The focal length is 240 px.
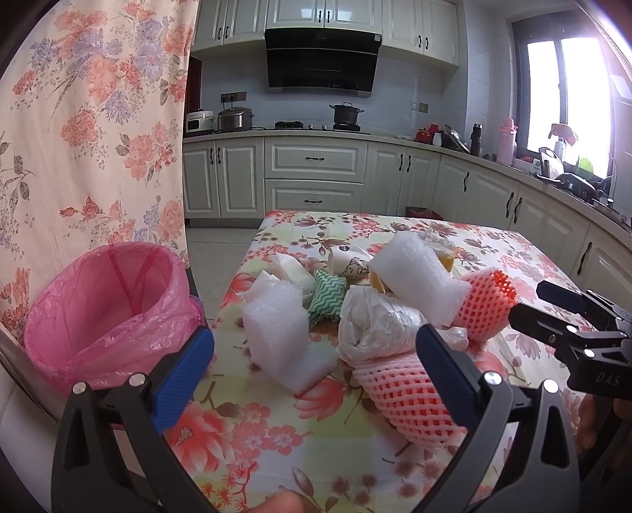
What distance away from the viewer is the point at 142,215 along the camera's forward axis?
48.1 centimetres

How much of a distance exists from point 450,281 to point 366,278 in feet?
0.511

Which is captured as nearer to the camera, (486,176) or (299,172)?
(486,176)

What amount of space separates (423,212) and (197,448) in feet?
5.969

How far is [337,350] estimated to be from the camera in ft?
0.738

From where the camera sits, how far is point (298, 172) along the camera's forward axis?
5.596 feet

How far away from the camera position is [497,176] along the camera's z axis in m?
0.960

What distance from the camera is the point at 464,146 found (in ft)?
4.293

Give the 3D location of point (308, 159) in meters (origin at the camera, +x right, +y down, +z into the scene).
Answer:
(-0.043, -0.726, 1.657)

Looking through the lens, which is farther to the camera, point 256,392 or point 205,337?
point 256,392

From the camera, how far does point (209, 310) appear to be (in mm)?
1132

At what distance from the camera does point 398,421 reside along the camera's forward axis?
16.0 cm

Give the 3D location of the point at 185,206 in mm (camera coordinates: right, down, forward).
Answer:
(-1105, -461, 1841)

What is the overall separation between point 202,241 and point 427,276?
1839 mm

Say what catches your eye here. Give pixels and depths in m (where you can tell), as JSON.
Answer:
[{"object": "white foam block", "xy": [279, 327], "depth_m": 0.194}, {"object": "green zigzag wrapper", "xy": [328, 295], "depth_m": 0.280}, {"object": "floral curtain", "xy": [91, 130]}, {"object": "pink bag", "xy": [107, 311]}, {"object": "crumpled white plastic bag", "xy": [380, 319], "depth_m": 0.201}, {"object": "floral tablecloth", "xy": [275, 433], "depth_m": 0.169}]

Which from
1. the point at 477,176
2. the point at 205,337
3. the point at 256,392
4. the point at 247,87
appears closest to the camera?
the point at 205,337

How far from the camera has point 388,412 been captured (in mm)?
170

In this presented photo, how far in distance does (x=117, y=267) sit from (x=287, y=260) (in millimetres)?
274
